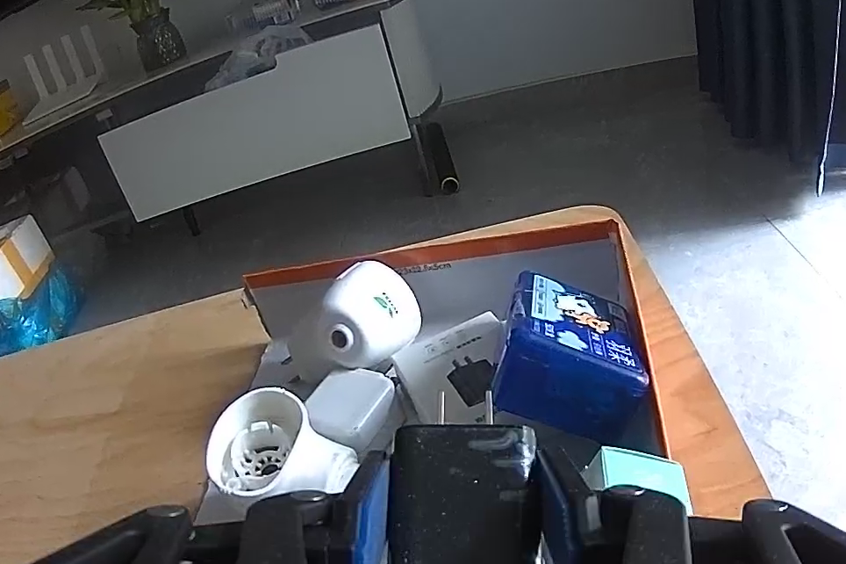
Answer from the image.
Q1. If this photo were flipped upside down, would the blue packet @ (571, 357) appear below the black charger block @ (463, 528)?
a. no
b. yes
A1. b

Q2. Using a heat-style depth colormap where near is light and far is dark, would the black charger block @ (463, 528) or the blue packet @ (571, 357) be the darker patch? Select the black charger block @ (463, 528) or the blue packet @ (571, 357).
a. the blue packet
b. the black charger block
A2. a

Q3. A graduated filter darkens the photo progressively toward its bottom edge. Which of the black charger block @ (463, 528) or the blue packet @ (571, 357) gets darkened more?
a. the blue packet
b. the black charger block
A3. b

